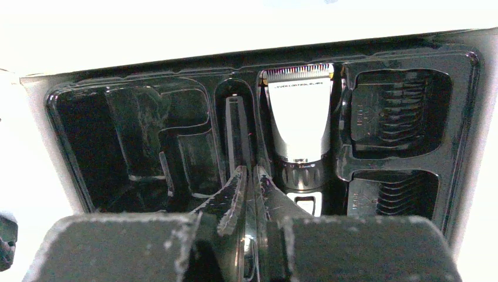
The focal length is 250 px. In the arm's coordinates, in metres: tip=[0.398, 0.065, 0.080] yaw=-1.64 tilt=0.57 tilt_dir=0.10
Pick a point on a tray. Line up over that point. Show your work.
Tray: at (470, 59)
Spot straight below the gripper: (253, 159)
Offset right in the image ≈ 0.110 m
Offset up in the image ≈ 0.064 m
Image right, in the arm's axes = (cos(yaw), sin(yaw)) = (cos(-1.64), sin(-1.64)) = (-0.069, -0.998)
Image up, in the arm's axes = (-sin(yaw), cos(yaw)) = (0.998, -0.069)
Move = offset right * image right + offset up * image up = 0.110 * (-0.069, -0.998) + 0.064 * (0.998, -0.069) = (0.056, -0.114) m
Goal = tip + move = (0.398, 0.065) + (0.056, -0.114) = (0.454, -0.049) m
Distance to move = sqrt(0.056^2 + (-0.114)^2) = 0.127 m
Lined up to begin with (within 0.02 m)? 0.127 >= 0.02, so no
